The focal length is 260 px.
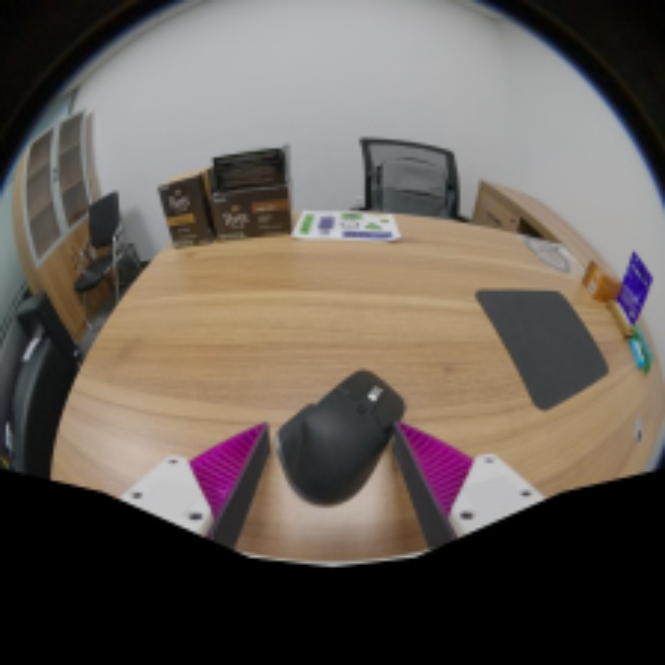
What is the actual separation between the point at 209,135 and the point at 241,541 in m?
1.883

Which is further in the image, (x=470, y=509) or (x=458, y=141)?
(x=458, y=141)

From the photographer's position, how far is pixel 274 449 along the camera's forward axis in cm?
20.0

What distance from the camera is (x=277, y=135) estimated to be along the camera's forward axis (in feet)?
3.969

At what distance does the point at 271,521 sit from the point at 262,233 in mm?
449

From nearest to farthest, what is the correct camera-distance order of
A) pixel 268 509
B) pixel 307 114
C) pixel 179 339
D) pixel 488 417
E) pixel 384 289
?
pixel 268 509 < pixel 488 417 < pixel 179 339 < pixel 384 289 < pixel 307 114

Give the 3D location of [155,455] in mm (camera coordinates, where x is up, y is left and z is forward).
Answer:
(-119, 170, 183)

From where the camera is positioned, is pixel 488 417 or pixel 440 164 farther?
pixel 440 164

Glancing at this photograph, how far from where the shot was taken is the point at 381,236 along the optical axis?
1.484ft

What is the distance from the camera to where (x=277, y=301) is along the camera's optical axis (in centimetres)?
32.9

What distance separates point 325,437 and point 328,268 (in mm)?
270

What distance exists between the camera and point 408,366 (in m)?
0.260

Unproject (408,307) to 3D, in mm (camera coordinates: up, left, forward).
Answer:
(31, -96, 322)

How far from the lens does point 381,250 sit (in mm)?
420

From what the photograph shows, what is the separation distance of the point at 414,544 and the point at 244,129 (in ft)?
6.025

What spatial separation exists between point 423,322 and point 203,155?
176.9cm

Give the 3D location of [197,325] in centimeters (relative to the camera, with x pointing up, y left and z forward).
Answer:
(0.8, 17.3, 30.0)

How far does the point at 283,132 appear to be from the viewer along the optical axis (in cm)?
119.6

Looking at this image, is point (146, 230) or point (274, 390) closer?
point (274, 390)

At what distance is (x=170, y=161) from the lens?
4.019 feet

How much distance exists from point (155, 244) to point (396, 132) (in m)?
1.977

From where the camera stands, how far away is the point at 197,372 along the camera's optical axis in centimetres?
25.2

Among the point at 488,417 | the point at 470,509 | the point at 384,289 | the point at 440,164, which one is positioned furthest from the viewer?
the point at 440,164
